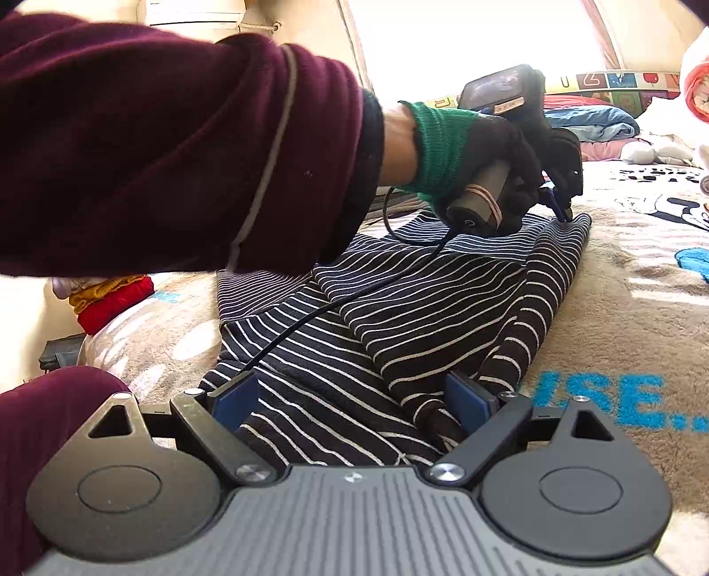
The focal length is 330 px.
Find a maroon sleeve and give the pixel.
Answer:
(177, 146)

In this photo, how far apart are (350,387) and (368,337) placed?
40 millimetres

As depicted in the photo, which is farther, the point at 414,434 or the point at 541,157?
the point at 541,157

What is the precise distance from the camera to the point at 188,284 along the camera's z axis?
582 millimetres

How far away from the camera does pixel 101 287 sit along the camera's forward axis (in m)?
0.541

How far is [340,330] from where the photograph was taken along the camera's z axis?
22.5 centimetres

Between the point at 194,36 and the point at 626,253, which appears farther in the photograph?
the point at 194,36

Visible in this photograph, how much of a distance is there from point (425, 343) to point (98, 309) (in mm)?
670

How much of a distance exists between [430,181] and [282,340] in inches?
6.03

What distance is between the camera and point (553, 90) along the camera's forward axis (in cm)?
115.4

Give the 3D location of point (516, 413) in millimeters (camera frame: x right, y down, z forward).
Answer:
(44, 31, 76)

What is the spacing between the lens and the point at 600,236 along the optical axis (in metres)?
0.259

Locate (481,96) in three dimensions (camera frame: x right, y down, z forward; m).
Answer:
(0.122, -0.187, 0.246)

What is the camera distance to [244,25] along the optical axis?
1844 mm

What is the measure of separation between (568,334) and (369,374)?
0.379ft

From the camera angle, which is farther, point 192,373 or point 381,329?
point 192,373

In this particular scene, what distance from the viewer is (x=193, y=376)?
0.244 meters

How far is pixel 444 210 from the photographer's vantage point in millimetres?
241
